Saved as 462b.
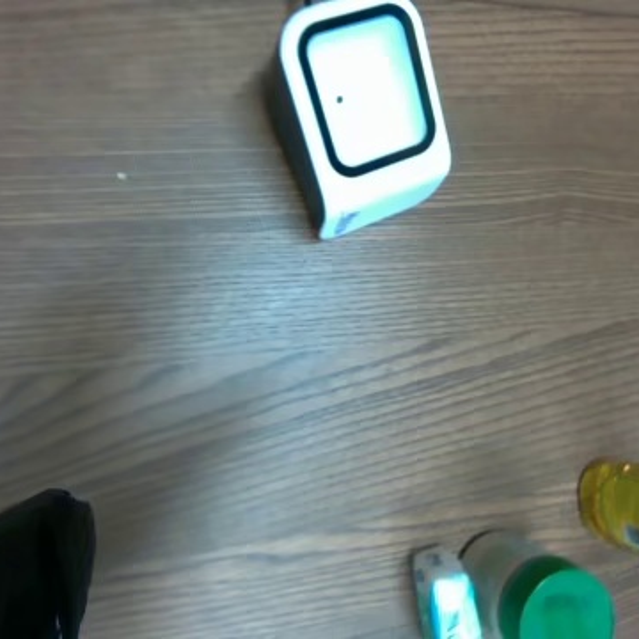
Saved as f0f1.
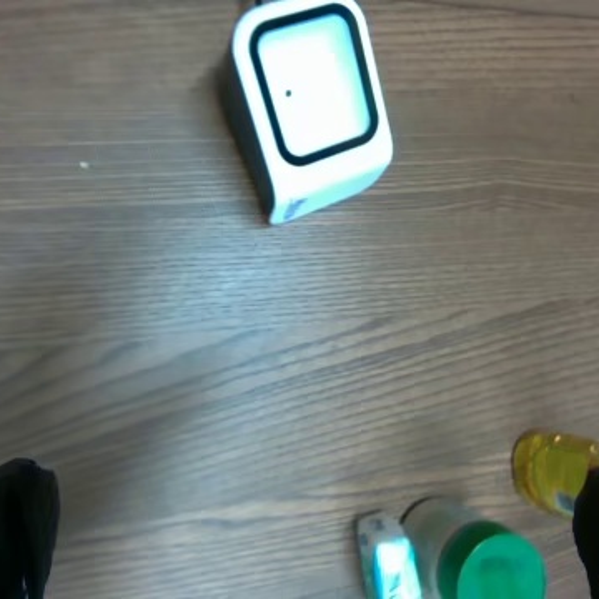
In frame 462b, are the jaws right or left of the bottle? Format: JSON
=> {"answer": "left"}
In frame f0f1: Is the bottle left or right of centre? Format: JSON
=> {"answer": "right"}
